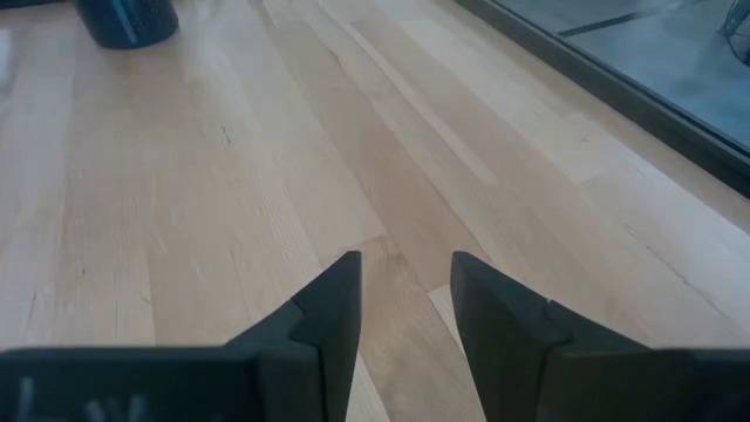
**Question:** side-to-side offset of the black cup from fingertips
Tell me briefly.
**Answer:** Probably 25.7 cm to the left.

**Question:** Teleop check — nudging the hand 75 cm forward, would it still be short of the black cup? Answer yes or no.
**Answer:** No

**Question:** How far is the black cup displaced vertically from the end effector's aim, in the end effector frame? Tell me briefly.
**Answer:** 9.8 cm up in the wrist view.

